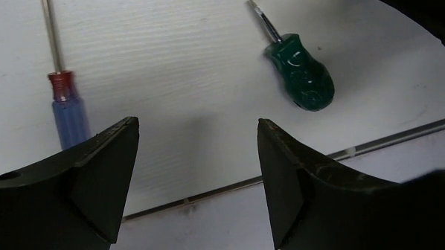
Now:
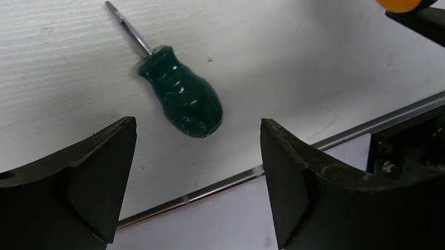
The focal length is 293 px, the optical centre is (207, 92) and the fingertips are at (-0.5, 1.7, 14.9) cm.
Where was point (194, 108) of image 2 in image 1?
[312, 85]
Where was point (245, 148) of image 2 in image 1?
[350, 124]
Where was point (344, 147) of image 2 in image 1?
[434, 137]
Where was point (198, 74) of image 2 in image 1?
[316, 59]
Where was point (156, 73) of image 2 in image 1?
[284, 56]
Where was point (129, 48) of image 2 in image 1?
[261, 36]
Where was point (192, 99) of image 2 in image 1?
[309, 79]
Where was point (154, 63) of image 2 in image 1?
[282, 48]
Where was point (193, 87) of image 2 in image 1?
[311, 69]
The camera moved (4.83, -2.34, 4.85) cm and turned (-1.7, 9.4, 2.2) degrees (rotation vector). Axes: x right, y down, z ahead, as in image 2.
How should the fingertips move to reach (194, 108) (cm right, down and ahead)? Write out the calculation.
Match in image 1: (312, 85)
Lens distortion: small
With the camera's turn undone = (312, 85) rotated by (1.7, -9.4, -2.2) degrees = (260, 74)
Disparity in x = 260 − 194 = 66 px
Pixels from centre = 260 − 207 = 53 px
Depth = (focal length × move right − pixels from centre × move ahead) ÷ disparity = (293 × 4.83 − 53 × 4.85) ÷ 66 = (1415.19 − 257.05) ÷ 66 = 1158.14 ÷ 66 = 17.5 cm
Right of the camera = (x − centre x) × depth ÷ focal length = (194 − 207) × 17.5 ÷ 293 = -0.8 cm
Down from the camera = (y − centre y) × depth ÷ focal length = (108 − 92) × 17.5 ÷ 293 = 1.0 cm
From the fingertips = (right, down, depth) − fingertips = (-0.8, 1.0, 17.5) − (-0.5, 1.7, 14.9) = (-0.3, -0.7, 2.6) cm
If I closed now, would that point be between the fingertips? no
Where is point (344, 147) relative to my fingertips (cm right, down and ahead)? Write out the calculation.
Match in image 1: (434, 137)
Lens distortion: small
With the camera's turn undone = (434, 137) rotated by (1.7, -9.4, -2.2) degrees = (366, 117)
Disparity in y = 117 − 147 = -30 px
Pixels from centre = 117 − 92 = 25 px
Depth = (focal length × move down − pixels from centre × move ahead) ÷ disparity = (293 × (-2.34) − 25 × 4.85) ÷ (-30) = (-685.62 − 121.25) ÷ (-30) = -806.87 ÷ (-30) = 26.9 cm
Right of the camera ≈ 12.8 cm
Down from the camera ≈ 5.1 cm
From the fingertips = (right, down, depth) − fingertips = (12.8, 5.1, 26.9) − (-0.5, 1.7, 14.9) = (13.3, 3.4, 12.0) cm
If I closed now, would that point be between the fingertips? no
